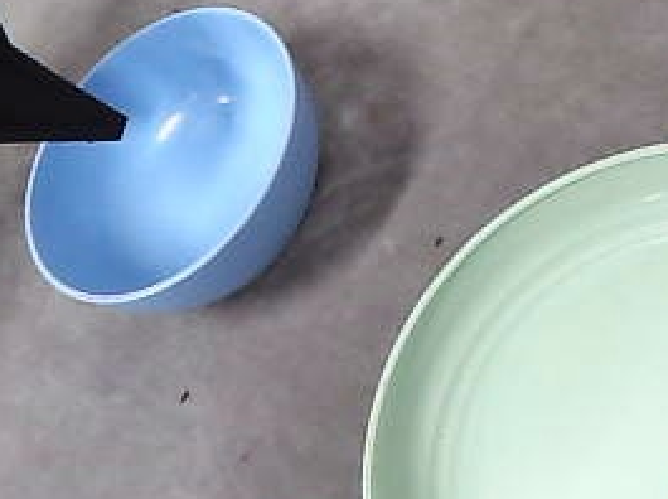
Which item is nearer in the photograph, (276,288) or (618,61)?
(618,61)

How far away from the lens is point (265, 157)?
475 mm

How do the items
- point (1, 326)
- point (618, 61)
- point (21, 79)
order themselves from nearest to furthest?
point (618, 61) → point (21, 79) → point (1, 326)

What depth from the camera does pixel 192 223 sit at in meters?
0.486

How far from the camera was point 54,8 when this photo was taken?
24.68 inches

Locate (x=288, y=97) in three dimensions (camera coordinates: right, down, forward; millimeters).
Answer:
(-17, -57, 422)

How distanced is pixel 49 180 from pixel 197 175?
0.064m

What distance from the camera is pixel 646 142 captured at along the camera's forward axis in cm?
40.2

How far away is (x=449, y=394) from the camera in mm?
385

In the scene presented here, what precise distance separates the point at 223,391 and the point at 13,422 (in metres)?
0.114

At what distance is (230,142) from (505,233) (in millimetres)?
153

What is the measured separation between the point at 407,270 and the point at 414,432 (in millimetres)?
71

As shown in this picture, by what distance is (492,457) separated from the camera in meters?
0.374

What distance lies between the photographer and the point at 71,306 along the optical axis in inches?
20.28

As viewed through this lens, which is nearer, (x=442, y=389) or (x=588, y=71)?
(x=442, y=389)

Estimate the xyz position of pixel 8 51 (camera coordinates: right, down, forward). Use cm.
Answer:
(-13.0, -7.9, 44.7)

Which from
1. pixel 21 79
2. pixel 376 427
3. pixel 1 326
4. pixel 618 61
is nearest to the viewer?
pixel 376 427

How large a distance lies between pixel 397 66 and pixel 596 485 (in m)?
0.199

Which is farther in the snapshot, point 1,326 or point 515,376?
point 1,326

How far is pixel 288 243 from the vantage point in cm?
46.2

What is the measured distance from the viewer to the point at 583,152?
1.354 feet

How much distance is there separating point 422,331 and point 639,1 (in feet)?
0.502

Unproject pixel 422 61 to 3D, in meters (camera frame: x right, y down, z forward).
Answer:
(0.036, -0.078, 0.470)
